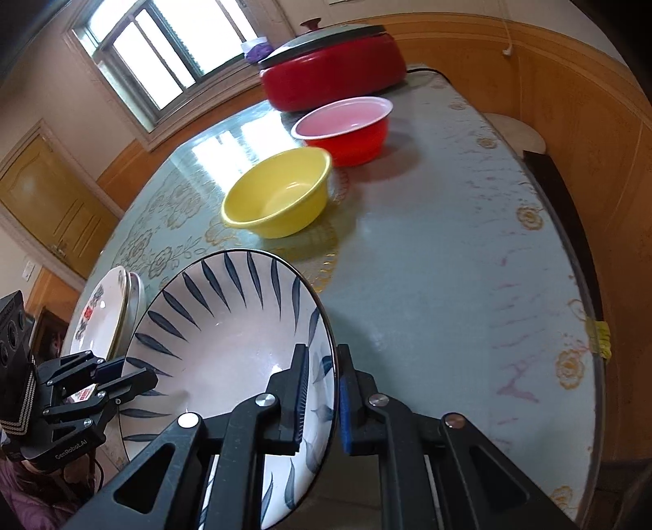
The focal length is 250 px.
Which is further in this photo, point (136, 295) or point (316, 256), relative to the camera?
point (136, 295)

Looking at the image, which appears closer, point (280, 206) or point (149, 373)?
point (149, 373)

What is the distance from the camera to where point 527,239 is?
145mm

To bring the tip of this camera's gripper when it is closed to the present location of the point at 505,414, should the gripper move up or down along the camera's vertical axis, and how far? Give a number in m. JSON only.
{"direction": "down", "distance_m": 0.039}

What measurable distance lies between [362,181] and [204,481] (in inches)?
10.45

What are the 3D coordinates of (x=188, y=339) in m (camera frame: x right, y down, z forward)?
(-0.111, 0.046, 0.186)

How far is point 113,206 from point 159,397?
2.989 metres

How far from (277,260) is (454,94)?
0.445 meters

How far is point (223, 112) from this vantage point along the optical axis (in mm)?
1207

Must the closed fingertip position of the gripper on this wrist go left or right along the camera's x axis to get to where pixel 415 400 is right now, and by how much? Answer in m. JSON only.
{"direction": "right", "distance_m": 0.054}

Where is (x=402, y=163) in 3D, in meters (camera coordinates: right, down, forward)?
(0.088, -0.130, 0.239)

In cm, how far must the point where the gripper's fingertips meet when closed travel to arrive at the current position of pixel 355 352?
3.7

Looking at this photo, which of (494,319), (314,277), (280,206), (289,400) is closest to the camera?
(289,400)

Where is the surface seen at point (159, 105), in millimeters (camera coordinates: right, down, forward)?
(-1233, -1365, 1241)

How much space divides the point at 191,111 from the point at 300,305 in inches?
69.41

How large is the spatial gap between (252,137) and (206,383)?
1.595ft

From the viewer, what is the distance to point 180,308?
0.182 metres

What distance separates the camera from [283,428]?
0.224ft

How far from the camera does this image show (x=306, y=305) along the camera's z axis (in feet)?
0.433

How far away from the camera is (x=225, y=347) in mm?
183

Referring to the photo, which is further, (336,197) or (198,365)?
(336,197)

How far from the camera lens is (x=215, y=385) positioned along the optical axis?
0.172 meters

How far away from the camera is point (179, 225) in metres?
0.359

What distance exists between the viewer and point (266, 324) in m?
0.172

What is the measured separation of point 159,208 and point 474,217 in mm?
581

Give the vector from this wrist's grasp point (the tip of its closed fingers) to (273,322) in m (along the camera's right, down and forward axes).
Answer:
(-0.034, -0.010, 0.039)

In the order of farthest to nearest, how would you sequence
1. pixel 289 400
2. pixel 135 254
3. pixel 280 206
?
1. pixel 135 254
2. pixel 280 206
3. pixel 289 400
